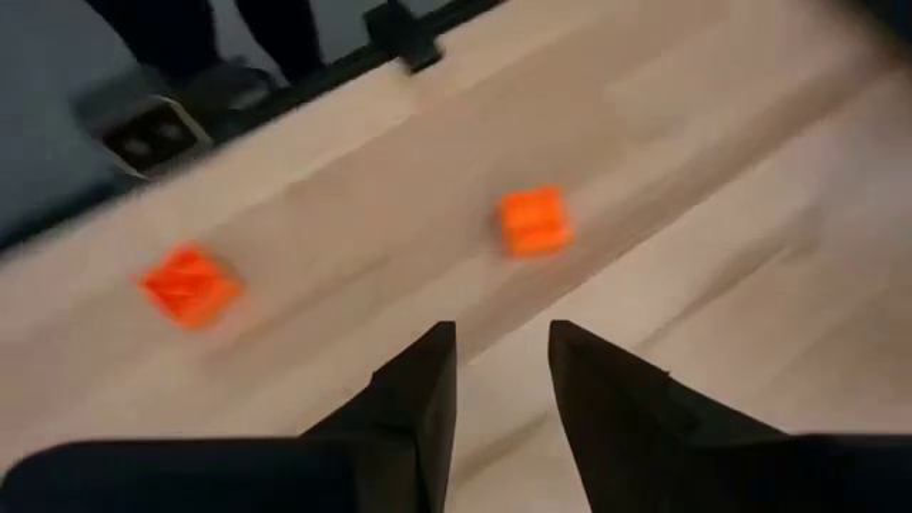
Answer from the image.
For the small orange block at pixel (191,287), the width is 3.6 cm.
